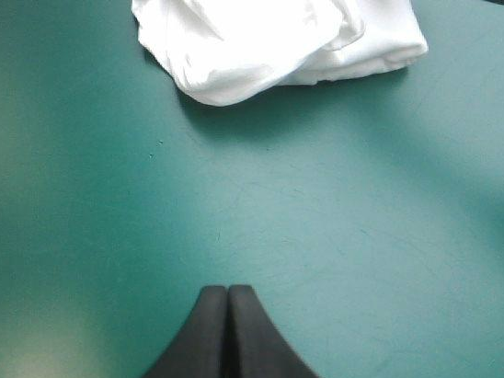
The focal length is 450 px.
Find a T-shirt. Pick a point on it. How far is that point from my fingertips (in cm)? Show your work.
Where the fingertips would meet: at (232, 317), depth ~ 12.0 cm
T-shirt: at (276, 40), depth ~ 37.2 cm
Forward = object depth - fingertip depth = 37.2 - 12.0 = 25.2 cm
Right of the fingertips ~ 3.9 cm
Down from the fingertips ~ -16.0 cm
Straight-line distance = sqrt(forward**2 + right**2 + down**2) = sqrt(25.2**2 + 3.9**2 + (-16.0)**2) = 30.1 cm
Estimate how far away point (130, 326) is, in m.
0.339
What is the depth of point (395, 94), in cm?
38.1
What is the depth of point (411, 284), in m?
0.342
